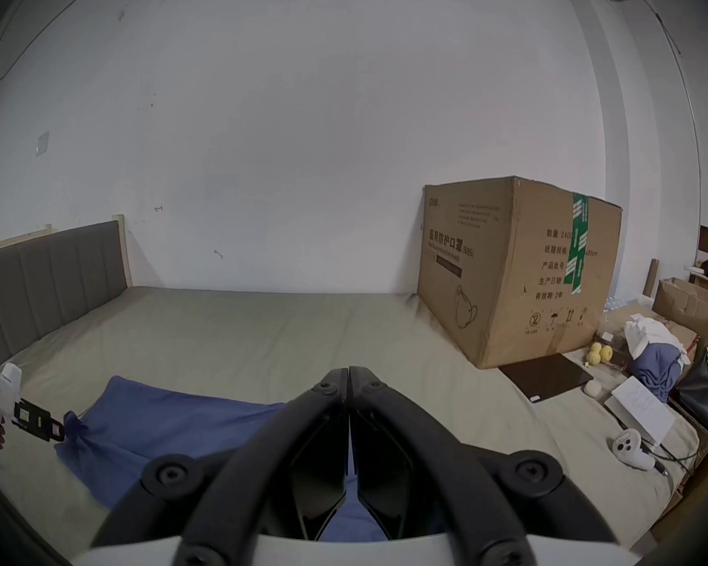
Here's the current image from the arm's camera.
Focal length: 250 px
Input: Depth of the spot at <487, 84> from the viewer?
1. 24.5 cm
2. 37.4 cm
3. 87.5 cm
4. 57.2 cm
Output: 3. 87.5 cm
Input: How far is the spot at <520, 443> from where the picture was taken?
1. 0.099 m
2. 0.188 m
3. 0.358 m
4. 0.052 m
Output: 3. 0.358 m
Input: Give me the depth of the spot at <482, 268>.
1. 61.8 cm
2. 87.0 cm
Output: 1. 61.8 cm
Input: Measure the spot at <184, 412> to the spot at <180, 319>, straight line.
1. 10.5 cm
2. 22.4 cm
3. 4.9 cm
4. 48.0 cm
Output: 4. 48.0 cm
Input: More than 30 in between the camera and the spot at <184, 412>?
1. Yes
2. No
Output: 2. No
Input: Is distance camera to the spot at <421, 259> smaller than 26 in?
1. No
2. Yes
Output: 1. No
